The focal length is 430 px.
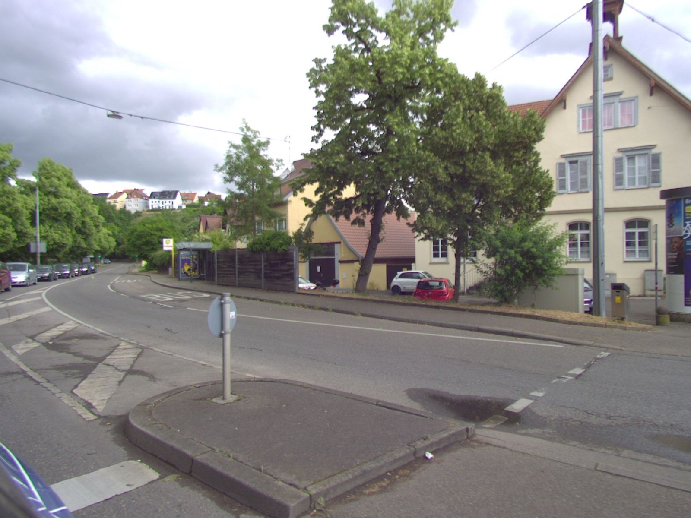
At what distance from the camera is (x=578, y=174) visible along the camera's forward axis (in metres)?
22.9

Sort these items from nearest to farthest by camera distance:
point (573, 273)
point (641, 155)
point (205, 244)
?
point (573, 273) → point (641, 155) → point (205, 244)

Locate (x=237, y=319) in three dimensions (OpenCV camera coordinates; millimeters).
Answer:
(-3079, 1682, 12526)

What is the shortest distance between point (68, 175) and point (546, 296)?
75508 millimetres

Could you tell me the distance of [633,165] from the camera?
71.1ft

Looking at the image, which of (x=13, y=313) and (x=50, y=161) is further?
(x=50, y=161)

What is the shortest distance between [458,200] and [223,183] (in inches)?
580

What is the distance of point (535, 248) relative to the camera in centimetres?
1115

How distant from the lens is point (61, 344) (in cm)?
852

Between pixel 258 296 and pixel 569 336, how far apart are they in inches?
507

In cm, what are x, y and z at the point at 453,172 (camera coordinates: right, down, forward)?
(323, -253, 1274)

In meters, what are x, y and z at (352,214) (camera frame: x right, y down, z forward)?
(0.37, -2.17, 21.55)

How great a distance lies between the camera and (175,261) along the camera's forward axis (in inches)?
1548

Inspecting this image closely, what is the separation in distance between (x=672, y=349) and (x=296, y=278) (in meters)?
14.0

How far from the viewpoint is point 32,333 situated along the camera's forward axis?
9997 mm

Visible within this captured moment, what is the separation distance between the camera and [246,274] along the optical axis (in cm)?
2286

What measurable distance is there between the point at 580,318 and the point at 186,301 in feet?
48.1

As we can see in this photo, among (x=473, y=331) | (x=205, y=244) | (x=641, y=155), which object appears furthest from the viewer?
(x=205, y=244)

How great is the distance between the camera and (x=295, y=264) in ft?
62.3

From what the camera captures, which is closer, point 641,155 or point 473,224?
point 473,224

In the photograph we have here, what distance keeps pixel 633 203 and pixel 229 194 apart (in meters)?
21.3

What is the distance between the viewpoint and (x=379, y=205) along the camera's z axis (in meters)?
18.5

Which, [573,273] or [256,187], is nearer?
[573,273]
